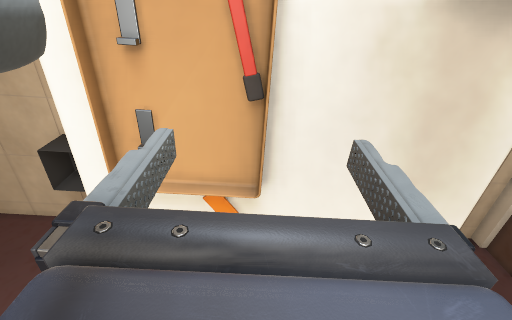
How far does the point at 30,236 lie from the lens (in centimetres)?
140.9

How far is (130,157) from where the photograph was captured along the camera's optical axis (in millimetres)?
124

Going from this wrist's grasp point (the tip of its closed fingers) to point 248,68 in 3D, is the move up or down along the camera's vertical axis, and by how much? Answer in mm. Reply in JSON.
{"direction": "up", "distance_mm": 82}

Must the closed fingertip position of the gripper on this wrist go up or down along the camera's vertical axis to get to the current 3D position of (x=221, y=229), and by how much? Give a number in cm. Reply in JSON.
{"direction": "down", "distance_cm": 2.7}

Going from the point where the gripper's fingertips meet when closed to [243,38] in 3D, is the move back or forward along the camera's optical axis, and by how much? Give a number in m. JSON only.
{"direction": "forward", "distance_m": 0.076}

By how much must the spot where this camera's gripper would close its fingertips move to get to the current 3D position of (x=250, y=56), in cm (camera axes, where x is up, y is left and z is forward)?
(9.2, 1.0, 8.4)

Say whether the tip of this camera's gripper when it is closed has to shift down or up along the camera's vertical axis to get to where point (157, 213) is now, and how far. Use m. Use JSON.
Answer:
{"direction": "down", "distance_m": 0.023}

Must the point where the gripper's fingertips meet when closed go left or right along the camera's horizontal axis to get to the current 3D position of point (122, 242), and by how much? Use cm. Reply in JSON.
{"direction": "left", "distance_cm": 3.9}

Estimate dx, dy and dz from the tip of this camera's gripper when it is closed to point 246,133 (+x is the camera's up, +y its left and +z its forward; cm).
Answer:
(2.3, 1.5, 13.2)

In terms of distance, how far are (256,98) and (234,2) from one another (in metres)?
0.088

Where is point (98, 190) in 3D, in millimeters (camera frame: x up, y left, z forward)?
(-12, 62, 102)

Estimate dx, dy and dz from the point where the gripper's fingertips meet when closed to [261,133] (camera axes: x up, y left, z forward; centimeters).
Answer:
(2.3, -0.2, 13.1)

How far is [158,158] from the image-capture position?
5.23 inches

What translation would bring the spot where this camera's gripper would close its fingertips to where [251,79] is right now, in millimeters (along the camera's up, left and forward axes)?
(73, 9, 95)

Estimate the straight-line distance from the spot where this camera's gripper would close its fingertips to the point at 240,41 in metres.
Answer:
0.130

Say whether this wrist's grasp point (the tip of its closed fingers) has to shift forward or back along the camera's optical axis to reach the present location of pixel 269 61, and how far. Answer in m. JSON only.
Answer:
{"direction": "forward", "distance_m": 0.072}

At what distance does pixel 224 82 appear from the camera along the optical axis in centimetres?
26.7

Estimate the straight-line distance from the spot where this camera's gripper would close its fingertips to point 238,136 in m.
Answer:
0.138
